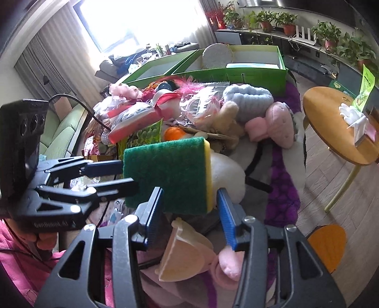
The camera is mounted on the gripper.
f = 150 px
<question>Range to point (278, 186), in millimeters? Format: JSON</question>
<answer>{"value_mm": 164}</answer>
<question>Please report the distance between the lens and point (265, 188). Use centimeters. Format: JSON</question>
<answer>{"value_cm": 15.4}</answer>
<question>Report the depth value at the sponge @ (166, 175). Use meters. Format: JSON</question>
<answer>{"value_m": 0.127}</answer>
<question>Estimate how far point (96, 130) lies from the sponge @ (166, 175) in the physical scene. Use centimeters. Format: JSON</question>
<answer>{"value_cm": 28.6}</answer>
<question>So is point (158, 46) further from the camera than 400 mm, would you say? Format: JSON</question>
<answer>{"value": true}</answer>
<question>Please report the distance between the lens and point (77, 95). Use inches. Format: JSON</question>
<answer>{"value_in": 75.6}</answer>
